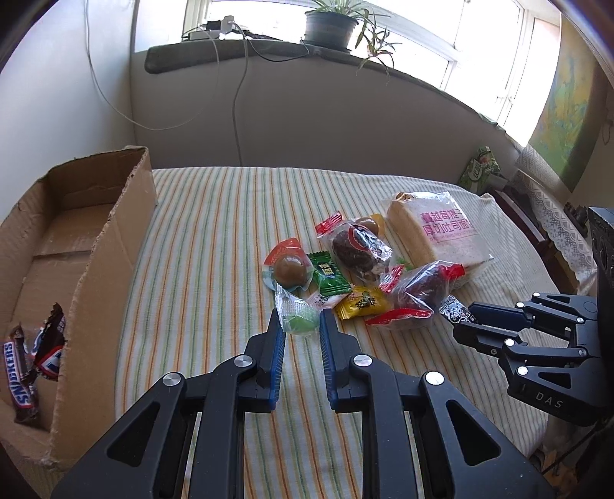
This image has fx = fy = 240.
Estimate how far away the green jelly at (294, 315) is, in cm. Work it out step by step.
Real size ~ 2.4 cm
Endpoints: (275, 304), (316, 329)
Size in the image = sqrt((316 - 275)**2 + (329 - 304)**2) = 48 px
Distance = focal length * real size / size in the image = 240 * 2.4 / 48 = 12.0 cm
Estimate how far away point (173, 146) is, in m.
0.520
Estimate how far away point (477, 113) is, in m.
0.568
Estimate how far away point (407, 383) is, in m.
0.069
